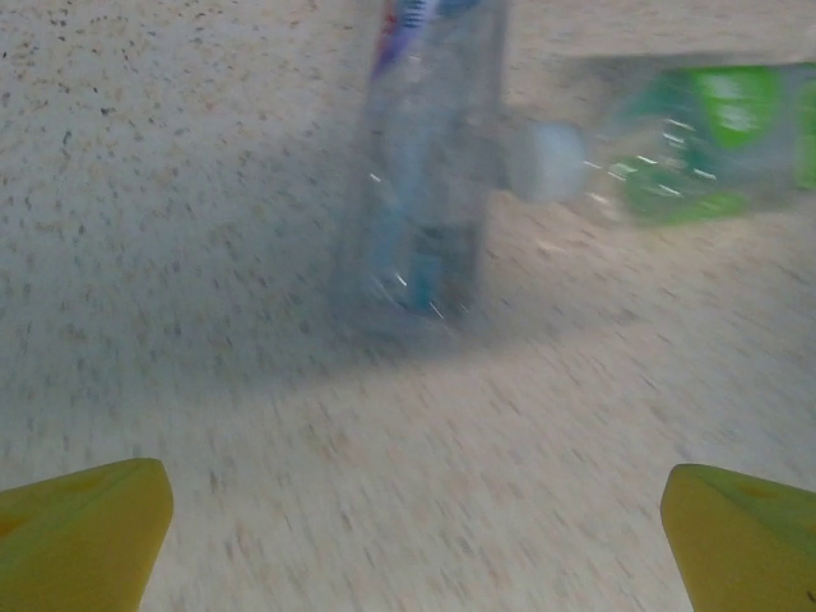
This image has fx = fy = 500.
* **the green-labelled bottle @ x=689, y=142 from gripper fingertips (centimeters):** 17
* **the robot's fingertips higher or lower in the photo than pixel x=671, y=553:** higher
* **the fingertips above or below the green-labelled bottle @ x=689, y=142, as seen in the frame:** below
